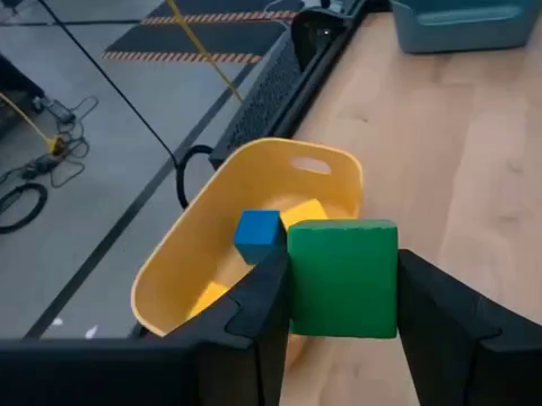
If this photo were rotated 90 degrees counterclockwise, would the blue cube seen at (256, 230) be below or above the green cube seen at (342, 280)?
Below.

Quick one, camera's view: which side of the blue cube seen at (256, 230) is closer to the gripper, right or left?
Right.

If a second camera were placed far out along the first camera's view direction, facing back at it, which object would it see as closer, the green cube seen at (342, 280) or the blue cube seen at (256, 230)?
The blue cube.

